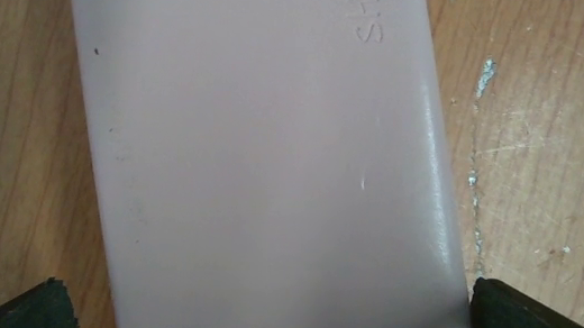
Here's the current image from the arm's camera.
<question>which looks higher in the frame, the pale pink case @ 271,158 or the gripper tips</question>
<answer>the pale pink case @ 271,158</answer>
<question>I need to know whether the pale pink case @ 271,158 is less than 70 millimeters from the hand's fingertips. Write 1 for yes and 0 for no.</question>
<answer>1</answer>
